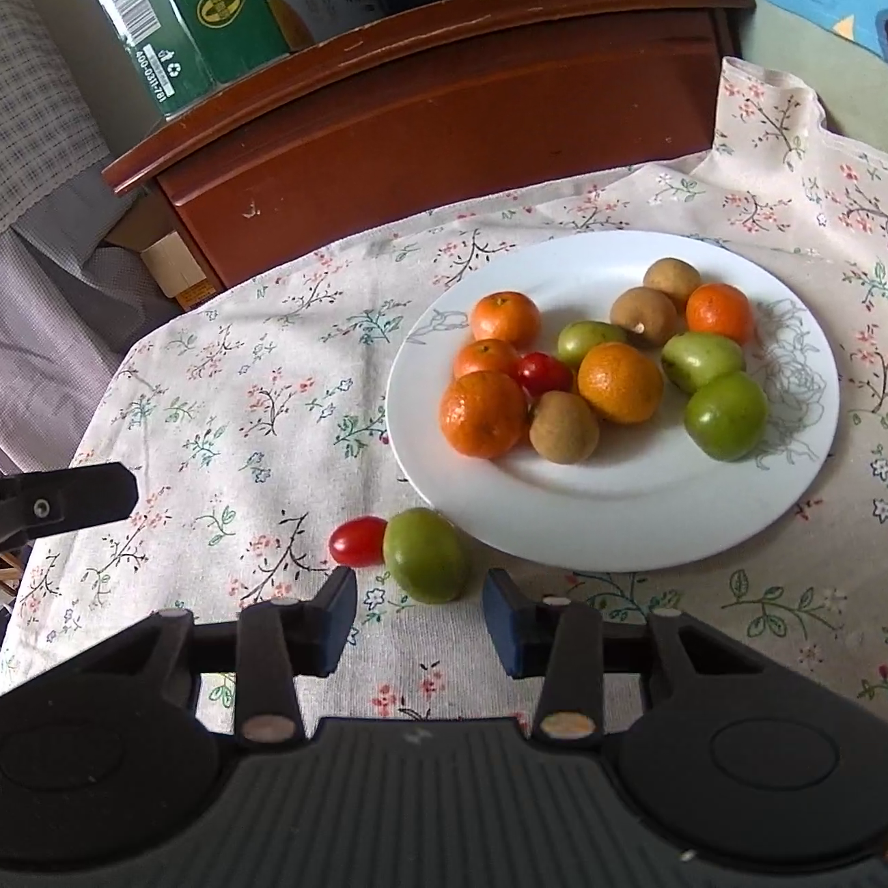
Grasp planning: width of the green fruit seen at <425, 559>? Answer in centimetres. 2.6 cm
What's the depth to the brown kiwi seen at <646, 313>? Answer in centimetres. 19.7 cm
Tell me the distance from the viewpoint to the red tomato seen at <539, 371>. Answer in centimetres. 18.9 cm
